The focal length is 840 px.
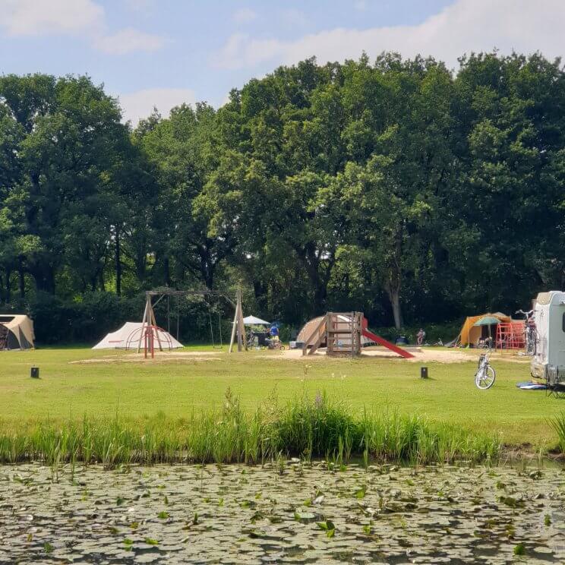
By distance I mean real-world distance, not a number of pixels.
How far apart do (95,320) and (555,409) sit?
48423mm

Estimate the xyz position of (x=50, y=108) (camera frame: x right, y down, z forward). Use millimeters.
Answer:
(-18174, -13653, 65875)

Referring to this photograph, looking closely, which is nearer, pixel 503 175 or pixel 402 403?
pixel 402 403

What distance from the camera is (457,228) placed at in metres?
59.7

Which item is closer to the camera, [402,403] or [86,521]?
[86,521]

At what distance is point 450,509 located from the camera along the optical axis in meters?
10.9

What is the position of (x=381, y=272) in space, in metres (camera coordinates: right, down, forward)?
(7.07, -0.73, 59.97)

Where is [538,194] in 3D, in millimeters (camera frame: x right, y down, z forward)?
(17972, -6151, 58969)

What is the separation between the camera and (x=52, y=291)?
66.3 metres

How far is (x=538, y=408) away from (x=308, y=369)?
41.1 ft

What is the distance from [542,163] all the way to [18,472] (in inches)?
2114

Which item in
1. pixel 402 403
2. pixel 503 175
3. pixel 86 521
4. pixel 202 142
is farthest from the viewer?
pixel 202 142

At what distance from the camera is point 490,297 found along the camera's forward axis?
60.9m

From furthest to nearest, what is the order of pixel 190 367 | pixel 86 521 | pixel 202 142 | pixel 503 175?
1. pixel 202 142
2. pixel 503 175
3. pixel 190 367
4. pixel 86 521

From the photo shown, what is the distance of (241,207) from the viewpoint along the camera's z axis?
205ft

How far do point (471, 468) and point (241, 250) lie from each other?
2028 inches

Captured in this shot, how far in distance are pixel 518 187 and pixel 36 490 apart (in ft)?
167

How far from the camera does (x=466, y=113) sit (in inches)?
2442

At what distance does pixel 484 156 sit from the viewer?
195ft

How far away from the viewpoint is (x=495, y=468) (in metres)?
14.0

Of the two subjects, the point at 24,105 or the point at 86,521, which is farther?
the point at 24,105

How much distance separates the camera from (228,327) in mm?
64750

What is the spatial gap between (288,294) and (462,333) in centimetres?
1618
